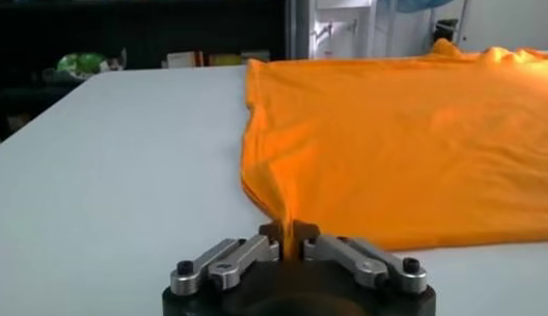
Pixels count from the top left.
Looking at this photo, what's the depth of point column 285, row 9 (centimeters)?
166.4 centimeters
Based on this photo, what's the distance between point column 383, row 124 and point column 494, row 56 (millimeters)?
324 millimeters
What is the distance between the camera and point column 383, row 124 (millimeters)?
351 millimeters
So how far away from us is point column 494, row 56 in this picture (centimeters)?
53.4 centimeters
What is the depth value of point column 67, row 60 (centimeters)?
154.7 centimeters
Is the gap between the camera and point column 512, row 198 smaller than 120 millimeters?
no
